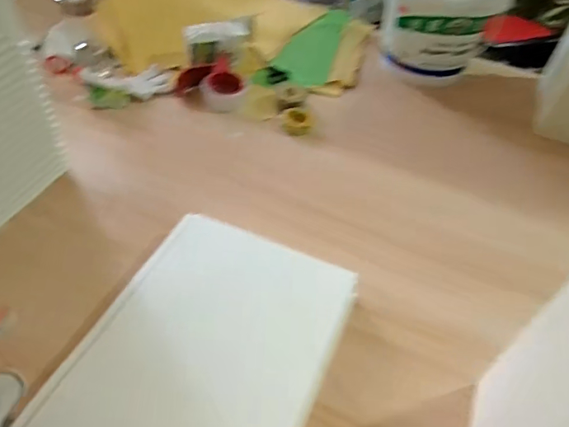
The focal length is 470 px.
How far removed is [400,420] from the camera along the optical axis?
0.569m

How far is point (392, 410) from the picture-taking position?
0.580 meters

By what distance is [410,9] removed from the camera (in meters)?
0.978

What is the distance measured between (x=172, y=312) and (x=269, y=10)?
0.916 m

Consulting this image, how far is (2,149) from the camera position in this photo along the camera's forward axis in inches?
27.54

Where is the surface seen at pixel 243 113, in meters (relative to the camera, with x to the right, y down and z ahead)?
(-0.086, -0.210, 0.975)

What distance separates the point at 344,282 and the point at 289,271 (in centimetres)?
7.4

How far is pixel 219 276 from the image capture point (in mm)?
619

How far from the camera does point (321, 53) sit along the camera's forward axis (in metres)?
1.163

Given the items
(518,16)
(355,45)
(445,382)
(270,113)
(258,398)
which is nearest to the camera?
(258,398)

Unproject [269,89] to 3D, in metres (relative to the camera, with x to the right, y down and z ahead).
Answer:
(-0.033, -0.265, 0.992)

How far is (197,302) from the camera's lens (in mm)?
604

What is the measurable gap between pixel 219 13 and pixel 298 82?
0.322 metres

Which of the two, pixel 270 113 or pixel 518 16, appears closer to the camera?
pixel 270 113

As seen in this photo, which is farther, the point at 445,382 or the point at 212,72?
the point at 212,72

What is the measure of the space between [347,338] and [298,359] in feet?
0.404

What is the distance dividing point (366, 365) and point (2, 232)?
1.941 ft

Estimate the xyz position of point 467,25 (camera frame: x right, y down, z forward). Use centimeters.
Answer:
(38.4, -39.6, 97.9)

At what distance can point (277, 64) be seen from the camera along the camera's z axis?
1096mm

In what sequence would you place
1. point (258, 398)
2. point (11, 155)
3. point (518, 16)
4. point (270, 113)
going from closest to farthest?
point (258, 398)
point (11, 155)
point (270, 113)
point (518, 16)

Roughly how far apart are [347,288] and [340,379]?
0.394 ft

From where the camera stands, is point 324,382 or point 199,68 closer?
point 324,382

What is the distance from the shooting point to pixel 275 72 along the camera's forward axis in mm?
1064
